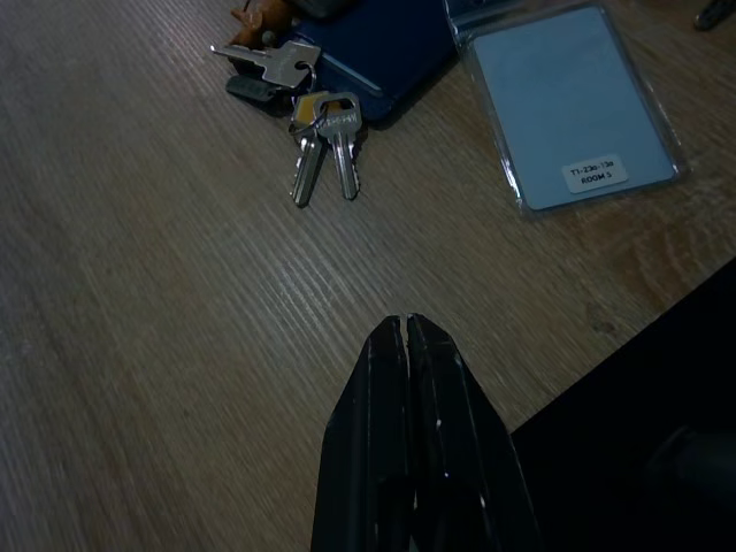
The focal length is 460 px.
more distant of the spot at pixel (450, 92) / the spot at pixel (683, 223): the spot at pixel (450, 92)
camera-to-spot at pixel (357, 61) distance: 20.1 centimeters
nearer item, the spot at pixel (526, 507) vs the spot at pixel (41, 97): the spot at pixel (526, 507)
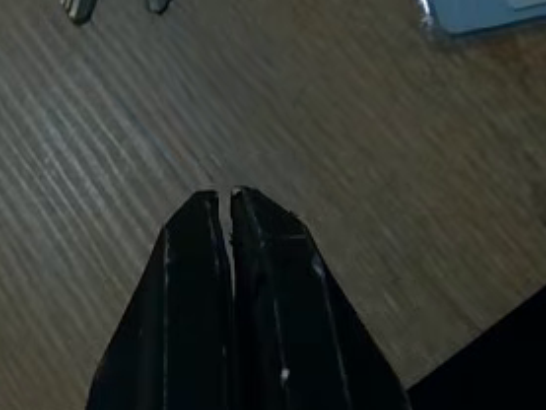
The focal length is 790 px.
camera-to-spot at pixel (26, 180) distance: 18.5 centimeters
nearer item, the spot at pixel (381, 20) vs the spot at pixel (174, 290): the spot at pixel (174, 290)
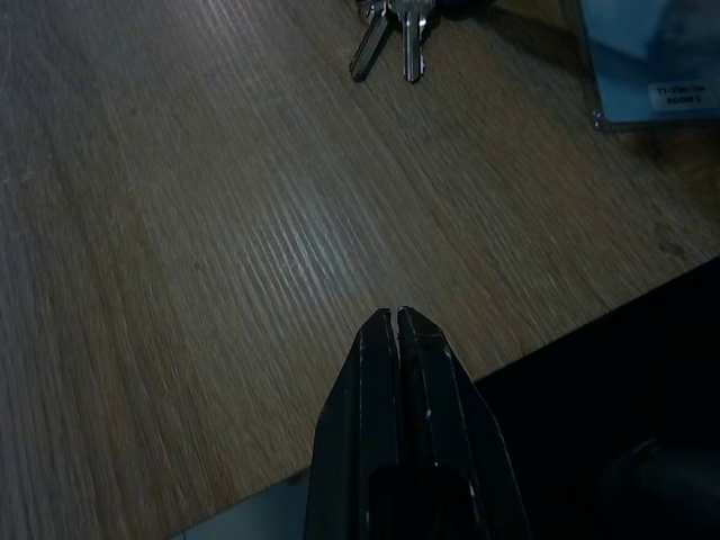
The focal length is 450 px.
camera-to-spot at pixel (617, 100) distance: 15.8 centimeters
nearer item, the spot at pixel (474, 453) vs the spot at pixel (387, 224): the spot at pixel (474, 453)
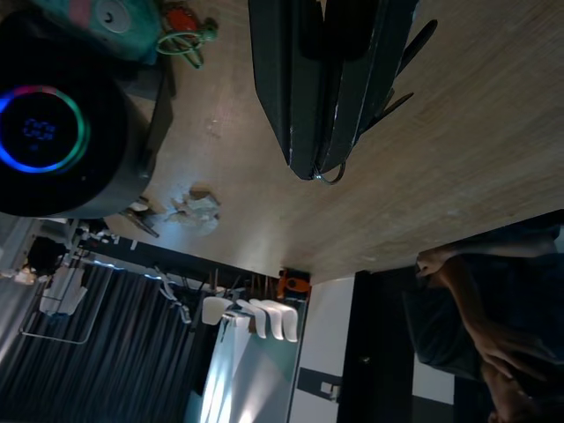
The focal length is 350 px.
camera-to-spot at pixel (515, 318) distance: 87.4 centimeters
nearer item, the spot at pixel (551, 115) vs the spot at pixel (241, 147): the spot at pixel (551, 115)
